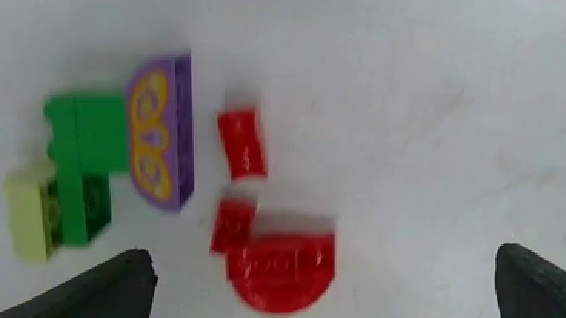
| fingertips to the pale yellow-green lego at x=31, y=208 along approach axis | 5.7 cm. |
| lateral correction for the red lego at x=240, y=129 | Left 3.7 cm. |
| claw tip to the purple lego at x=159, y=92 distance | 11.7 cm. |
| TCP to the red lego at x=240, y=129 along tool axis | 9.8 cm. |
